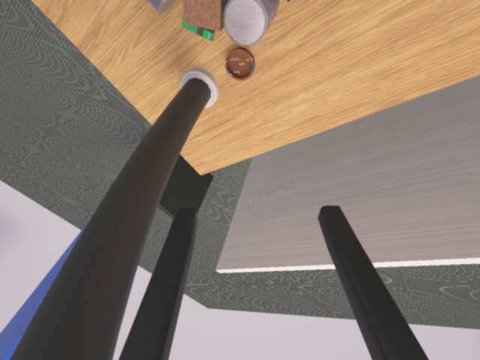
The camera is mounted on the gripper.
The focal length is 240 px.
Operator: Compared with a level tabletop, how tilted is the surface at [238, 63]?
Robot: 0 degrees
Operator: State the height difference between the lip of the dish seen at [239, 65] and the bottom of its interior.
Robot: 0.012 m
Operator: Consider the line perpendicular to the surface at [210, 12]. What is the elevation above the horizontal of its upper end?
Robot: 90 degrees
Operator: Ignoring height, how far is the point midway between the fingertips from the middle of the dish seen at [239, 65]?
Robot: 0.163 m
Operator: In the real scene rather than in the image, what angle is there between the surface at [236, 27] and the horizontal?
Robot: 0 degrees
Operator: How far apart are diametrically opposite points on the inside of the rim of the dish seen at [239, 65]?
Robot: 0.054 m
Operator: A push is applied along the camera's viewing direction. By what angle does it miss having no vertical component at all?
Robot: 41 degrees
